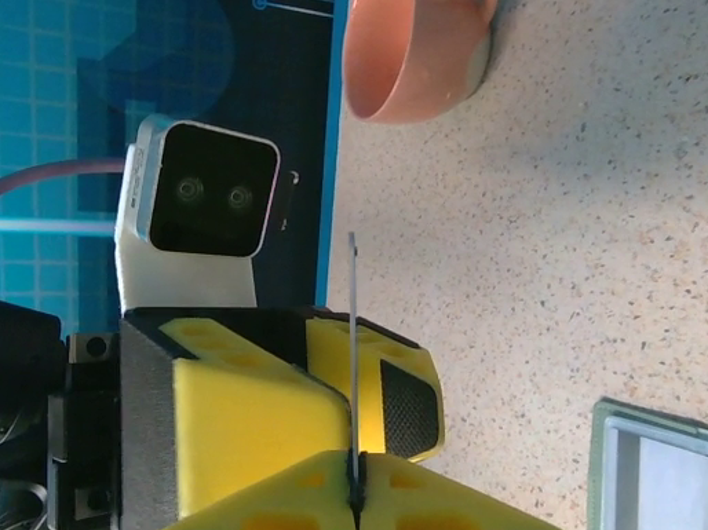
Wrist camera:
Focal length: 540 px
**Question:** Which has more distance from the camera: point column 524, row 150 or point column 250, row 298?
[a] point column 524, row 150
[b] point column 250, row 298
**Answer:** [a] point column 524, row 150

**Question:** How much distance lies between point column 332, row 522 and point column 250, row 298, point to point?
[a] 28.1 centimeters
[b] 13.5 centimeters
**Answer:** [b] 13.5 centimeters

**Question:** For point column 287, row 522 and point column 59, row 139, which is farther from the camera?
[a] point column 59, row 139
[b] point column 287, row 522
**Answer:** [a] point column 59, row 139

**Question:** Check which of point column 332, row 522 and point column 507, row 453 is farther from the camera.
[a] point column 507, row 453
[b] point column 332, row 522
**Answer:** [a] point column 507, row 453

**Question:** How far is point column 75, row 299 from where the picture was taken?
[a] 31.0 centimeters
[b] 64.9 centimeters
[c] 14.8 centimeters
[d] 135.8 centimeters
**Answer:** [b] 64.9 centimeters

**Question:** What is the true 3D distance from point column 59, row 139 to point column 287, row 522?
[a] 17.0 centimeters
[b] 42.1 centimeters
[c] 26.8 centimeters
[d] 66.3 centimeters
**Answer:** [d] 66.3 centimeters

